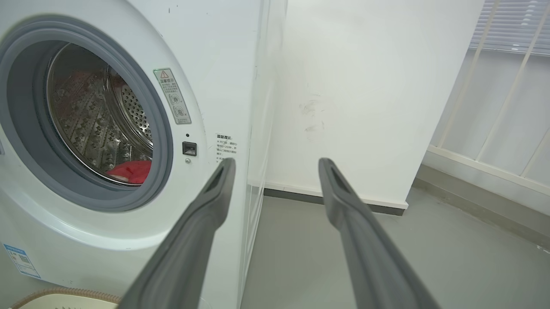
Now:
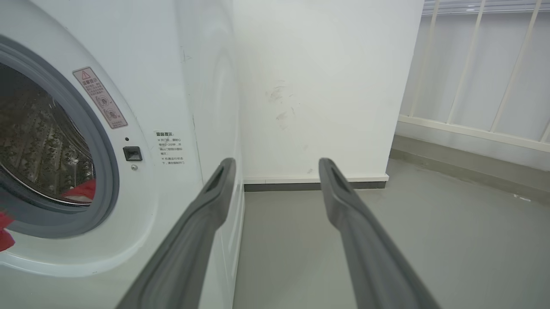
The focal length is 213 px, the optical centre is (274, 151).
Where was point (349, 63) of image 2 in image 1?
[387, 88]
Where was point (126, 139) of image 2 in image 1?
[187, 135]
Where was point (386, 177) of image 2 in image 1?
[406, 205]
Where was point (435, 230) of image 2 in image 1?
[450, 268]
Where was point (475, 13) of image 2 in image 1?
[521, 54]
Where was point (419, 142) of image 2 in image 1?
[443, 175]
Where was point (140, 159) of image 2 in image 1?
[194, 154]
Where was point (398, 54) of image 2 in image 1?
[438, 85]
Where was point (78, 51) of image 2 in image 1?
[163, 53]
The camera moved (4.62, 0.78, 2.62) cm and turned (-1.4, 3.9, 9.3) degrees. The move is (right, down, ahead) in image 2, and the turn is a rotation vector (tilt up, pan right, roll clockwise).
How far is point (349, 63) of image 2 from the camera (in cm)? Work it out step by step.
Match in image 1: (387, 88)
Lens distortion: small
Corrected for the turn = (387, 88) rotated by (1.4, -3.9, -9.3) degrees = (358, 68)
Parallax in x = 358 − 349 = 9 px, too small to triangulate
Estimated depth ≈ 83.8 cm
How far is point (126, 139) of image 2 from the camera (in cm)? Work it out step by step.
Match in image 1: (187, 135)
Lens distortion: small
Corrected for the turn = (187, 135) rotated by (1.4, -3.9, -9.3) degrees = (168, 145)
Parallax in x = 168 − 126 = 42 px
Pixels from centre = 168 − 274 = -106 px
Depth = (focal length × move right − pixels from centre × move ahead) / parallax = (213 × 4.62 − (-106) × 2.62) / 42 = (984.06 − (-277.72)) / 42 = 1261.78 / 42 = 30.0 cm
